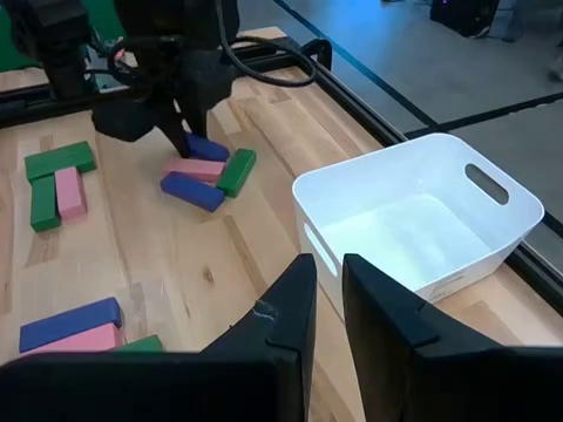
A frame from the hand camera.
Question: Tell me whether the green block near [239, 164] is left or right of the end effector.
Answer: left

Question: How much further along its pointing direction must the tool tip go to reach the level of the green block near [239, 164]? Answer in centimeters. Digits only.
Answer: 35.9

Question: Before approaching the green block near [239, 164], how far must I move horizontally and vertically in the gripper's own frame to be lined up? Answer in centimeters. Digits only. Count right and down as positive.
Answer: -8.4, 5.8

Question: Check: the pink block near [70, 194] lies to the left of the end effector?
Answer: Yes.

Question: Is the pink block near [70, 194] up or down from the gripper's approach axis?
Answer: down

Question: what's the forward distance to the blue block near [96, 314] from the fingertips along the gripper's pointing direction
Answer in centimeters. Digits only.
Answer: 17.5

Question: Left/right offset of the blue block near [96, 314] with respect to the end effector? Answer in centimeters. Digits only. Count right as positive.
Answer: -18.4

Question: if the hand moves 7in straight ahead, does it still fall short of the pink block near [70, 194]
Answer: Yes.

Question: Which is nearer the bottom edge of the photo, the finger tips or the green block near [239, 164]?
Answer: The finger tips.

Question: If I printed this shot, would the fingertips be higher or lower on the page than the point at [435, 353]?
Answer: Higher.

